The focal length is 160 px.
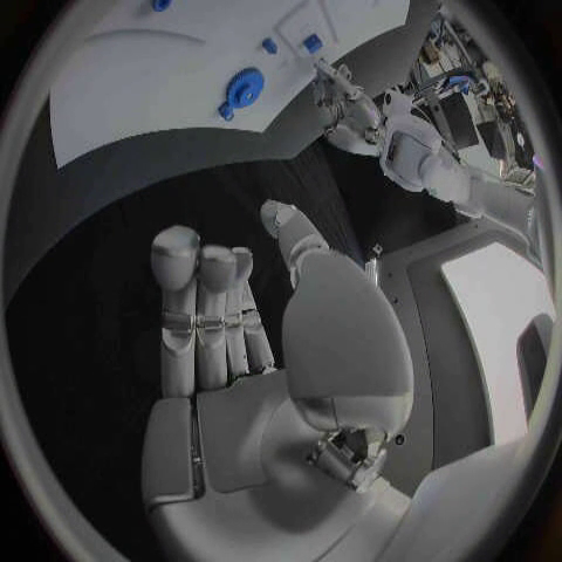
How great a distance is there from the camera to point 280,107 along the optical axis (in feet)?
0.86

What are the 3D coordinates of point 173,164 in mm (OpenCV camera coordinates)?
(-188, -170, 222)

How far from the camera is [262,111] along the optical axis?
0.819 feet

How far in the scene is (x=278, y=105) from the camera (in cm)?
25.4

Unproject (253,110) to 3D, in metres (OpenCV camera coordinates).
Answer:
(-0.044, -0.258, 0.231)

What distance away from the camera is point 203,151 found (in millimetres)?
255

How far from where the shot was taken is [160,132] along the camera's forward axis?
0.14m

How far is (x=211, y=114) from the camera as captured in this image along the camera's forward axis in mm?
178

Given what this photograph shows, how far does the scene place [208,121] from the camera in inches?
7.42

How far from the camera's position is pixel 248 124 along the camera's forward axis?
266 mm

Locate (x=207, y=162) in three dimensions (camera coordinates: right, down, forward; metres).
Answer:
(-0.156, -0.215, 0.299)

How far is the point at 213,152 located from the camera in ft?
0.93
